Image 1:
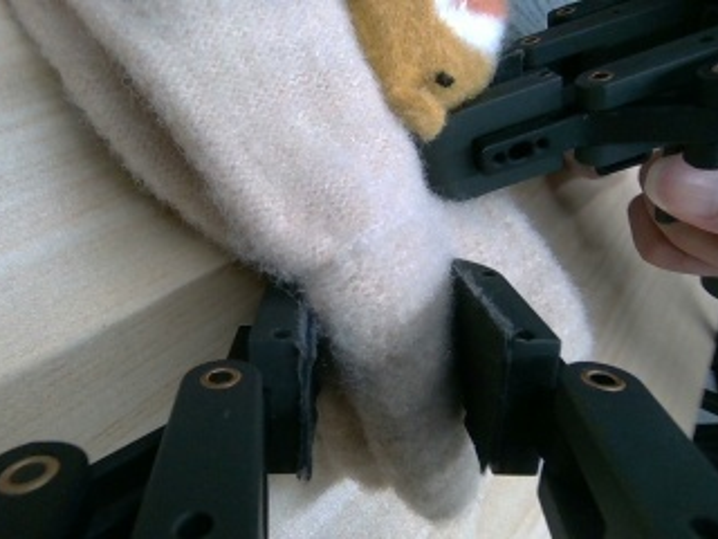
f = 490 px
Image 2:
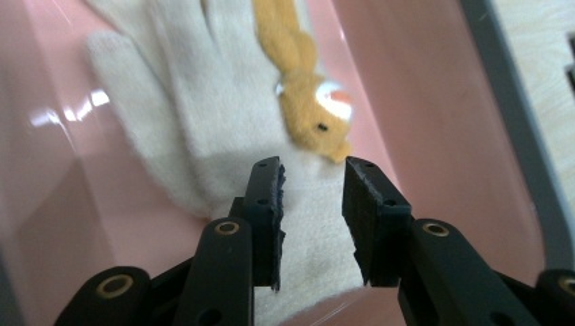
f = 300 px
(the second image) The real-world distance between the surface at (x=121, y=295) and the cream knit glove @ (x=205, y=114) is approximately 76 millimeters.
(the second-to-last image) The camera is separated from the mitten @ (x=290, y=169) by 96 millimeters.
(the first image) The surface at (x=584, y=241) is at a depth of 206 millimeters.
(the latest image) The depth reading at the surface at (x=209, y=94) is 121 millimeters.
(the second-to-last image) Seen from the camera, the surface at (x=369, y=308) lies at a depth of 99 millimeters.
